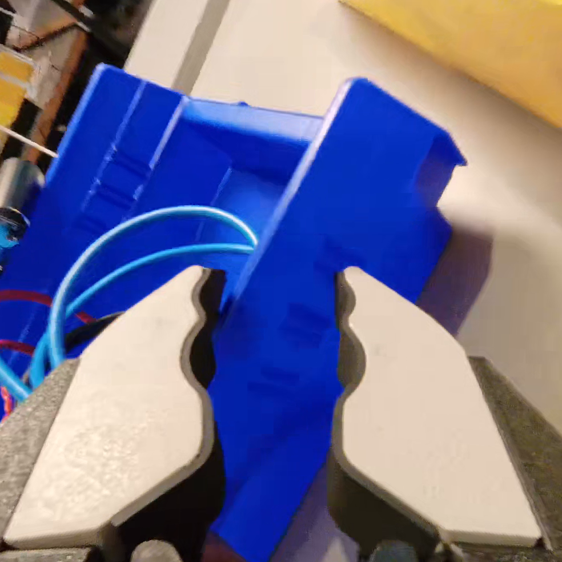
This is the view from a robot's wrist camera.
Weighing the blue bin located at (293, 385) against pixel (35, 39) for camera distance, the nearer is the blue bin located at (293, 385).
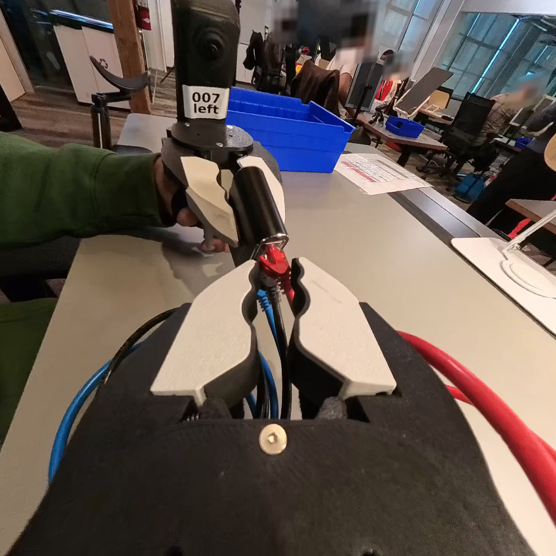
Weighing pixel (359, 220) against the printed sheet located at (379, 173) for camera distance, the nearer is pixel (359, 220).
